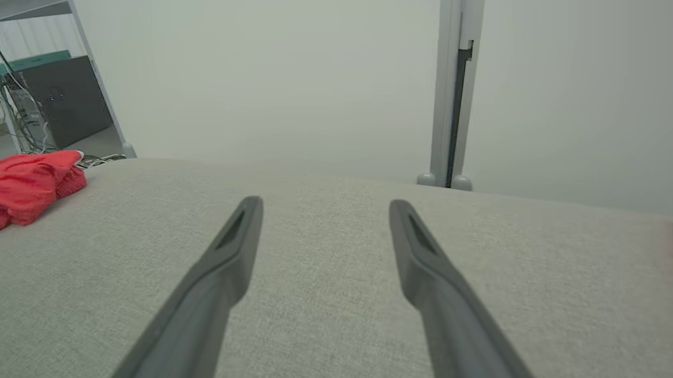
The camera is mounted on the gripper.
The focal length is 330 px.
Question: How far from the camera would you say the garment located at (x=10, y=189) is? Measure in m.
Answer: About 0.380 m

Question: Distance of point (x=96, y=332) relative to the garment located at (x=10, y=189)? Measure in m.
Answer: About 0.290 m

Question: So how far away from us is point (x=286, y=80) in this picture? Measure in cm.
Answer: About 71.9 cm

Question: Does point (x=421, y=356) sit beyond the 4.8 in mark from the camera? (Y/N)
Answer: Y

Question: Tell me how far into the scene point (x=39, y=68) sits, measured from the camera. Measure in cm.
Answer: About 186.5 cm

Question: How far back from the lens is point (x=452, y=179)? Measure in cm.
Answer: About 69.4 cm

